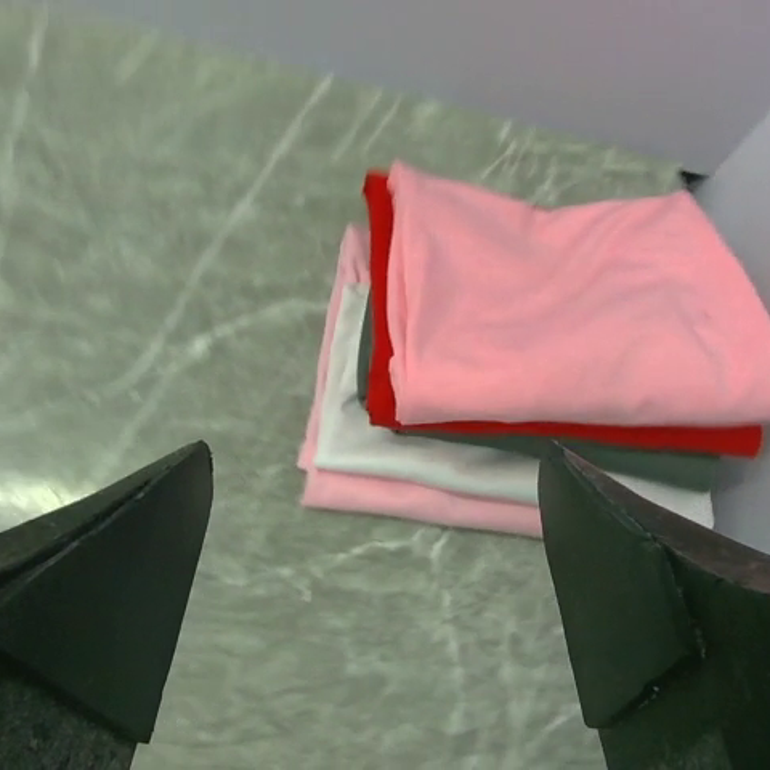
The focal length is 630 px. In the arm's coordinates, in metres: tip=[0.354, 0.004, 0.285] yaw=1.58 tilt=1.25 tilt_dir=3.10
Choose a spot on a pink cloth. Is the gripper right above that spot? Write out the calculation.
Pink cloth: pixel (611, 312)
Where the gripper would land: (327, 564)
Error right in the image ≈ 0.165 m
Error up in the image ≈ 0.144 m
Image right, in the arm's axes = (cos(yaw), sin(yaw)) = (cos(1.58), sin(1.58)) = (-0.009, 1.000)
Image up, in the arm's axes = (-sin(yaw), cos(yaw)) = (-1.000, -0.009)
Move = error right × image right + error up × image up = 0.165 × (-0.009, 1.000) + 0.144 × (-1.000, -0.009) = (-0.145, 0.164) m
Target = tip + move = (0.354, 0.004) + (-0.145, 0.164) = (0.209, 0.168) m
Distance to move = √((-0.145)² + 0.164²) = 0.219 m
Lined up (within 0.02 m)? 0.219 ≥ 0.02, so no
